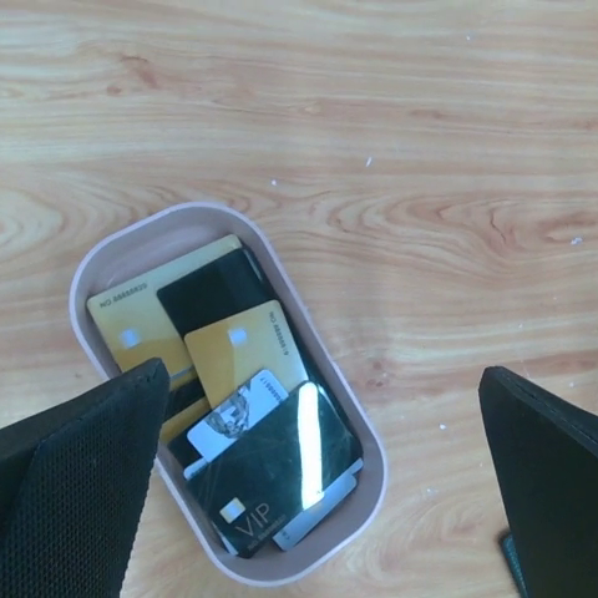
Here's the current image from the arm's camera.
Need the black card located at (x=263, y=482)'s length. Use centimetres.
8.5 centimetres
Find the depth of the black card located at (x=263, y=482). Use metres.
0.284 metres
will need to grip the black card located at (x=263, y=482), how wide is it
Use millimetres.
54 millimetres
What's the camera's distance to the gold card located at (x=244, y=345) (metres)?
0.288 metres
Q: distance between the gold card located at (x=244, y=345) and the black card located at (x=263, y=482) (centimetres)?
7.3 centimetres
